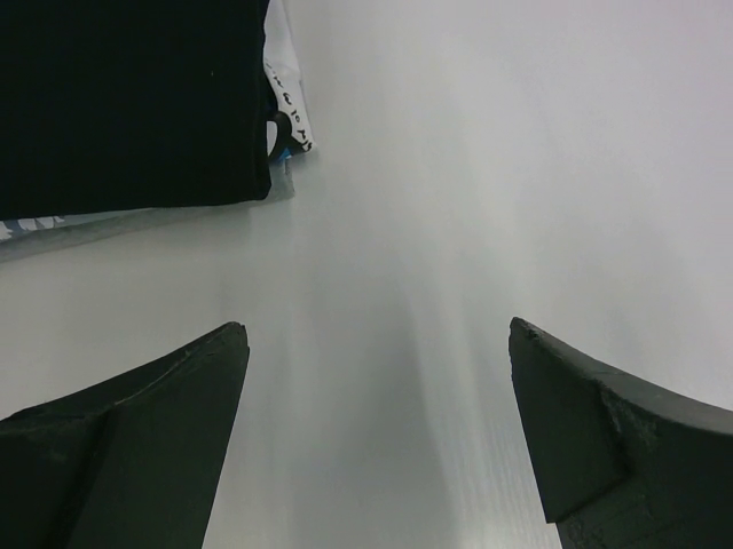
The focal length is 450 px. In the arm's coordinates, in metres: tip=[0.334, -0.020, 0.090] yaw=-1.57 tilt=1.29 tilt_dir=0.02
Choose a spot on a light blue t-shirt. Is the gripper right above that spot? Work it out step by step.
Light blue t-shirt: at (286, 118)
Going straight down, the gripper lands at: (392, 377)
Error right in the image ≈ -0.047 m
Error up in the image ≈ 0.121 m
Image right, in the arm's axes = (cos(yaw), sin(yaw)) = (cos(-1.57), sin(-1.57)) = (0.001, -1.000)
Image up, in the arm's axes = (-sin(yaw), cos(yaw)) = (1.000, 0.001)
Move = error right × image right + error up × image up = -0.047 × (0.001, -1.000) + 0.121 × (1.000, 0.001) = (0.121, 0.047) m
New position = tip + move = (0.334, -0.020) + (0.121, 0.047) = (0.455, 0.027) m
Length of the move = √(0.121² + 0.047²) = 0.130 m
Lined up (within 0.02 m)? 0.130 ≥ 0.02, so no
